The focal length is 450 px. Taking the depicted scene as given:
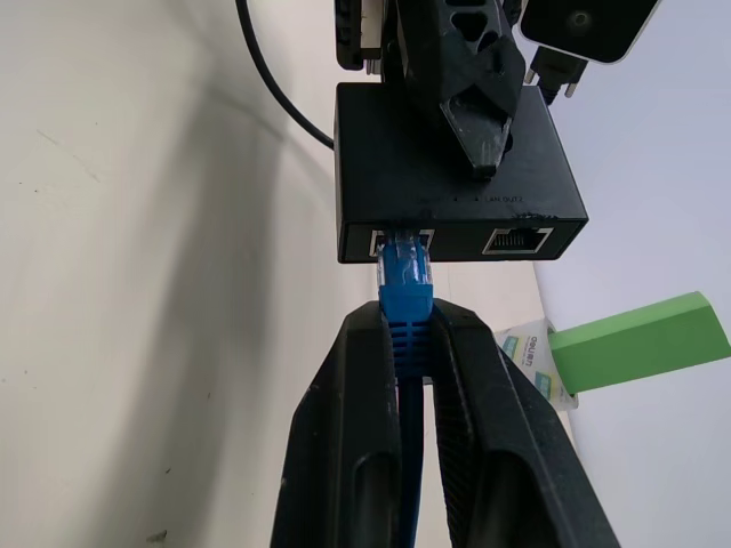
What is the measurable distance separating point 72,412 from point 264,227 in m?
0.117

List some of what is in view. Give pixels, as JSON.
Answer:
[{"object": "blue Ethernet cable", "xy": [404, 299]}]

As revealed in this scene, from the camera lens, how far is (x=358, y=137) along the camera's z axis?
10.5 cm

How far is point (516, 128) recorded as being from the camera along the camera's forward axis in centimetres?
10.7

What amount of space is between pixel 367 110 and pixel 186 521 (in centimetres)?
12.8

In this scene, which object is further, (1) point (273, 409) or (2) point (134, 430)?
(1) point (273, 409)

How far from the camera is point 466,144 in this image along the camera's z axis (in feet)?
0.324

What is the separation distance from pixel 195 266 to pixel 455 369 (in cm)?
12.9

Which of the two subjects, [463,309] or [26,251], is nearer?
[463,309]

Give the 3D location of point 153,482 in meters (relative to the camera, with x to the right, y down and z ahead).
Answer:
(-0.060, 0.061, 0.130)

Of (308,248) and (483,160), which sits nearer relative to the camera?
(483,160)

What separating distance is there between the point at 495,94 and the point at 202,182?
0.438 ft

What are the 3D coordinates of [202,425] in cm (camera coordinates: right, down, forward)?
(-5.3, 5.1, 15.0)

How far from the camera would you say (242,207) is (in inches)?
8.18

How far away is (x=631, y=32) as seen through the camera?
144mm

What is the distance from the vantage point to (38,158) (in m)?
0.137

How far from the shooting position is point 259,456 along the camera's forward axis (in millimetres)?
164

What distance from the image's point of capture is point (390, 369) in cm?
7.0
